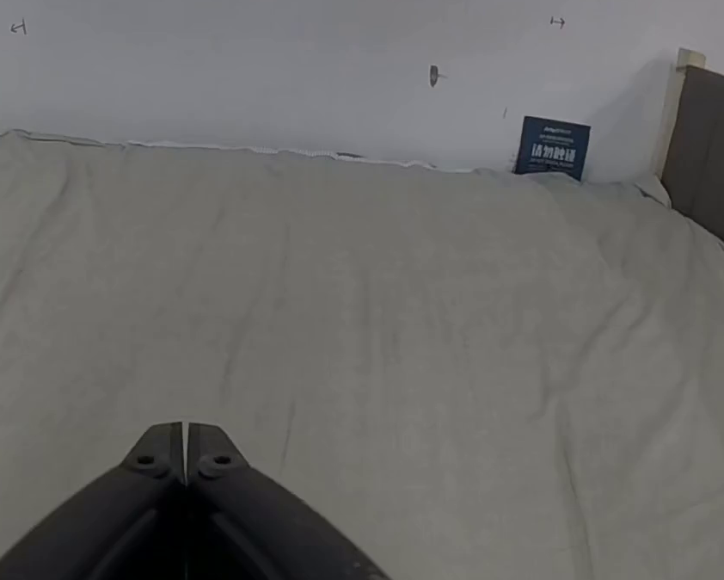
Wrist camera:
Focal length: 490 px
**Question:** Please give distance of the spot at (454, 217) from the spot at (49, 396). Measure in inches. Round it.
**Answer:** Roughly 25 in in a straight line.

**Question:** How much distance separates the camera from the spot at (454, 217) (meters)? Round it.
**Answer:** The depth is 0.78 m.

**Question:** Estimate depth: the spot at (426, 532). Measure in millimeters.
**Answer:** About 329 mm from the camera.

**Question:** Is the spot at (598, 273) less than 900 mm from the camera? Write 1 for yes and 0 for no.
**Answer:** 1

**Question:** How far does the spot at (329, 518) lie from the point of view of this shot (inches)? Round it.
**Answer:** I'd say 13 in.

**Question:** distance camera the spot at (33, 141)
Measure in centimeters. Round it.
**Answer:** It's about 84 cm away.

